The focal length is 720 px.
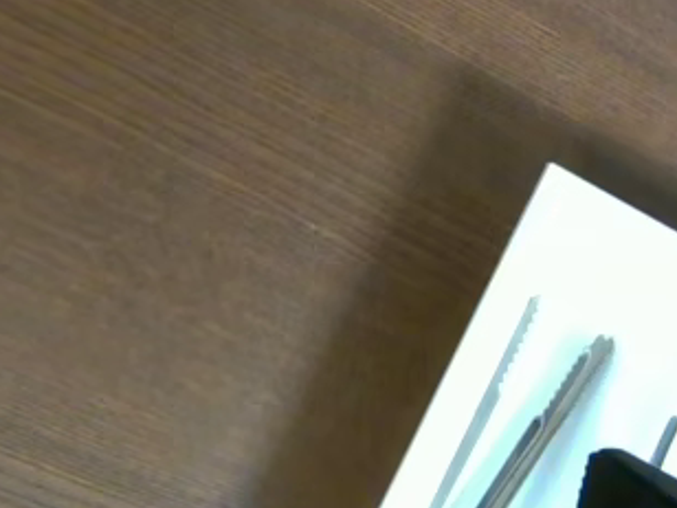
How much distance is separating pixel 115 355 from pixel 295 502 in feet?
0.350

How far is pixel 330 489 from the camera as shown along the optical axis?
1.093 feet

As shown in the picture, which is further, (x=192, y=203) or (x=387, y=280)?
(x=387, y=280)

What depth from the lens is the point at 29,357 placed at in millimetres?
299

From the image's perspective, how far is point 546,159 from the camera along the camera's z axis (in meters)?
0.352

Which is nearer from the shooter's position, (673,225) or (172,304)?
(172,304)

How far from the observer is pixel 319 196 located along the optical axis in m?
0.327

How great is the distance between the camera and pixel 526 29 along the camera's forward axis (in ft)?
1.139

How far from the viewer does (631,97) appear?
361 millimetres

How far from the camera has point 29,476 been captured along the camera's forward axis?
0.301m

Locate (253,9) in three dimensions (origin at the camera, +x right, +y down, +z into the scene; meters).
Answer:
(-0.038, -0.110, 0.317)

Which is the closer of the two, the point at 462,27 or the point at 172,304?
the point at 172,304

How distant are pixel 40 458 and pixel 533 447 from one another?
0.225 m

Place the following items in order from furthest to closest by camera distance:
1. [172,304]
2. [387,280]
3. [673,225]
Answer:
[673,225] → [387,280] → [172,304]

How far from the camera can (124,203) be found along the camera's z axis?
1.005 ft

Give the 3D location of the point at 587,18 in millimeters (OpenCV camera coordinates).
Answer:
(118, -112, 354)

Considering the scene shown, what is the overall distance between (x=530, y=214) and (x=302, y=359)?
0.117 meters

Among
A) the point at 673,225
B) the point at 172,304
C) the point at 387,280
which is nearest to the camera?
the point at 172,304

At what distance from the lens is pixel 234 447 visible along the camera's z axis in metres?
0.322

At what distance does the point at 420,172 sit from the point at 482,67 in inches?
2.28

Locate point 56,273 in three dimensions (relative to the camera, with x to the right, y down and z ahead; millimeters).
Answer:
(-124, 9, 300)

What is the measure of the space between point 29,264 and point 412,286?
0.173 meters

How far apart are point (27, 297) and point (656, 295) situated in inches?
10.61
